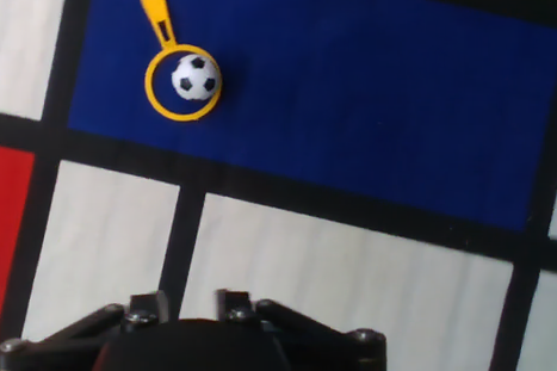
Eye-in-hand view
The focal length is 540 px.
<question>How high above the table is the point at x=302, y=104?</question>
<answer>0.0 cm</answer>
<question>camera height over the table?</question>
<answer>42.8 cm</answer>
